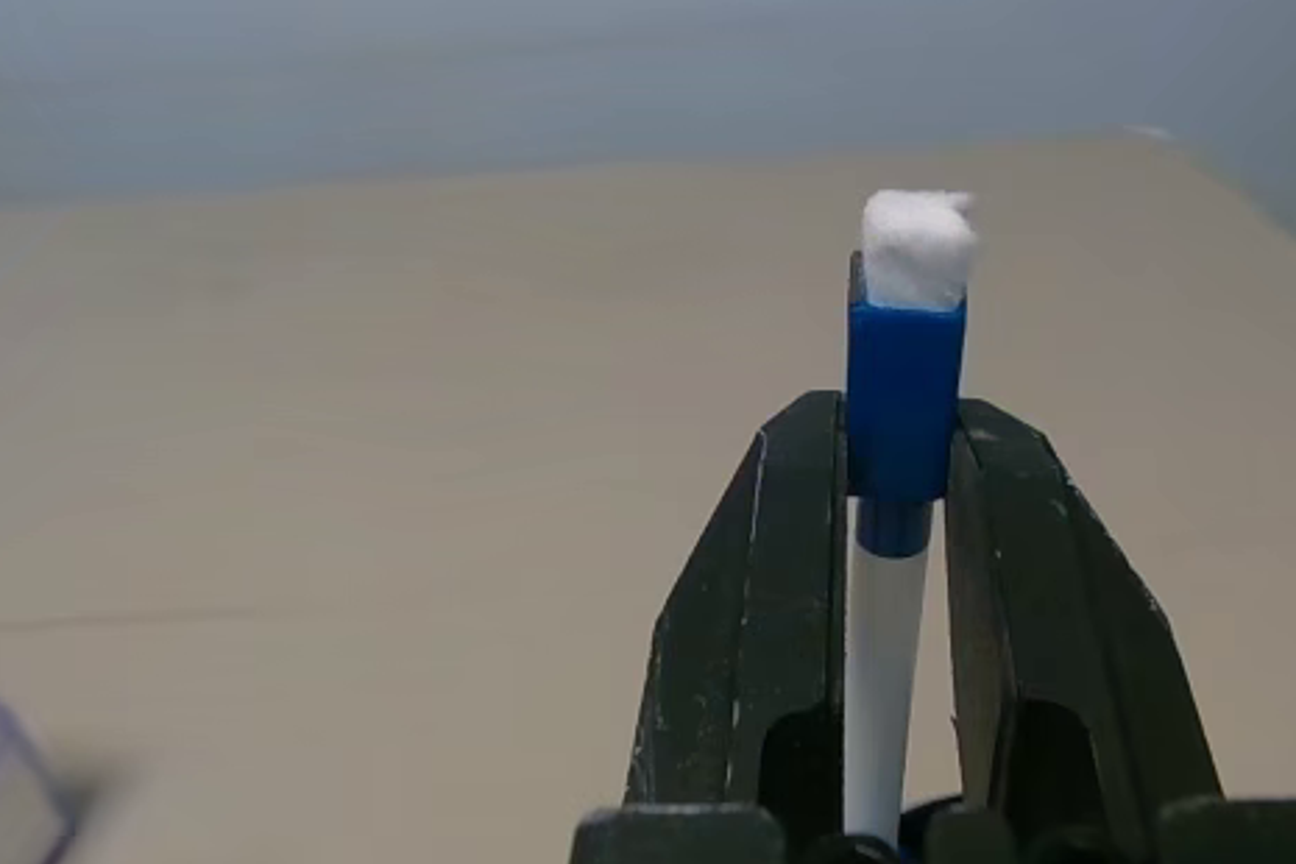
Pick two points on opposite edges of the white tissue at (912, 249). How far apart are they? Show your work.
True size ≈ 1.2 cm
Edges: (862, 249), (974, 249)
Size in the image = 974 - 862 = 112 px
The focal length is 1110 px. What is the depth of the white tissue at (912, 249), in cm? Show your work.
Depth = focal length · true size / size in the image = 1110 · 1.2 / 112 = 11.9 cm
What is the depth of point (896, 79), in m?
1.378
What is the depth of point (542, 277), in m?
0.765
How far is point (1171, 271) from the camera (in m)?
0.710
